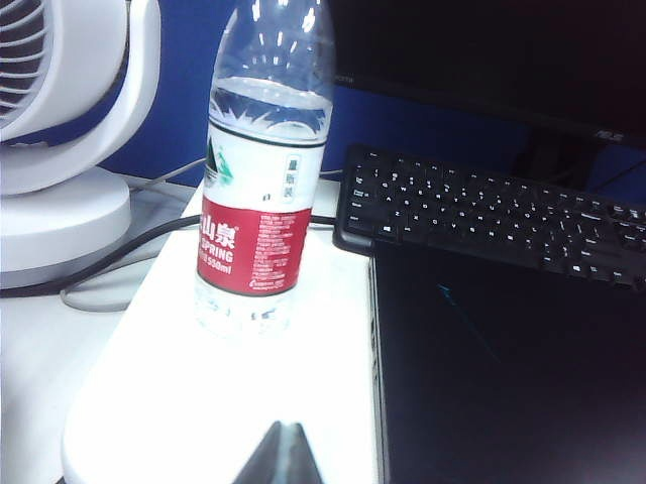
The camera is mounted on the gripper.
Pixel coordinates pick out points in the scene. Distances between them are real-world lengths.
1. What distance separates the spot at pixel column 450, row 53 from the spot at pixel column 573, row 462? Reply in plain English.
Roughly 351 mm in a straight line.
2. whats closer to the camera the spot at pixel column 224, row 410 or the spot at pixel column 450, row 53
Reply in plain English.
The spot at pixel column 224, row 410, it seems.
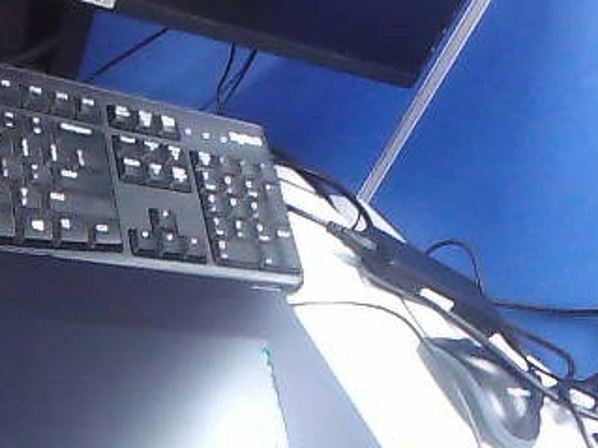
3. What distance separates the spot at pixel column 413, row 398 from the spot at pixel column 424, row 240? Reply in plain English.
Roughly 361 mm in a straight line.
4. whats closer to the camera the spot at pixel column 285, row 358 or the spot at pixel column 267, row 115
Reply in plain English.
The spot at pixel column 285, row 358, it seems.
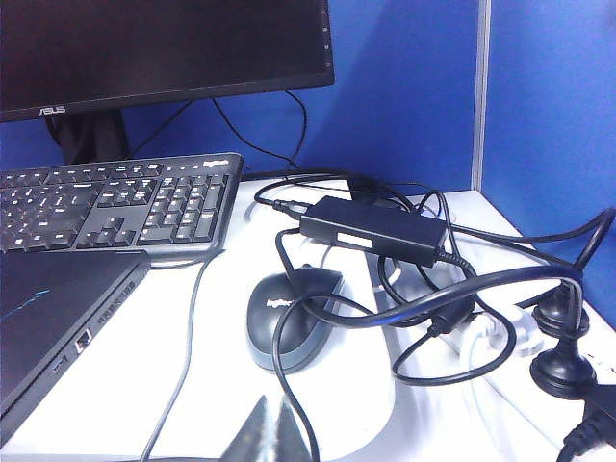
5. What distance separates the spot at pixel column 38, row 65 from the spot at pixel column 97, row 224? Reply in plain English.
Roughly 179 mm in a straight line.
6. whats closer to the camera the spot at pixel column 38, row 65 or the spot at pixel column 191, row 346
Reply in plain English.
The spot at pixel column 191, row 346, it seems.
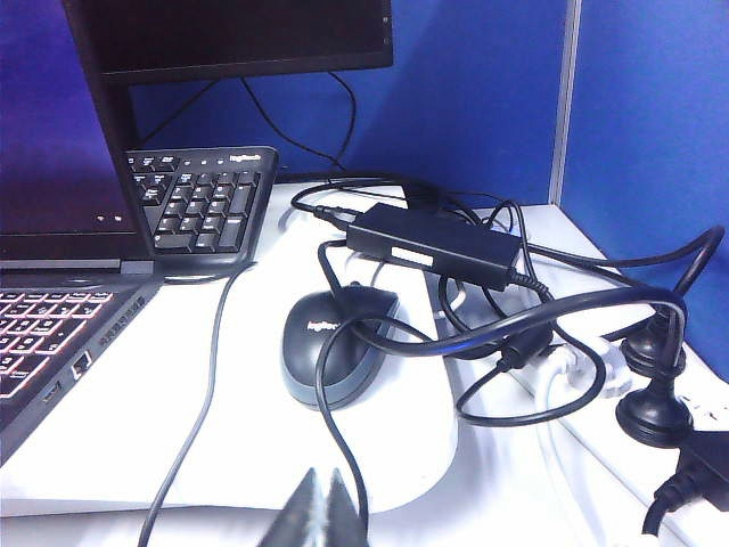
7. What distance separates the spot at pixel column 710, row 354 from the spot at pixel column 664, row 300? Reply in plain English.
Roughly 206 mm in a straight line.
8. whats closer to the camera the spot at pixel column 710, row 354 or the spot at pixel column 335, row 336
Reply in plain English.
The spot at pixel column 335, row 336, it seems.
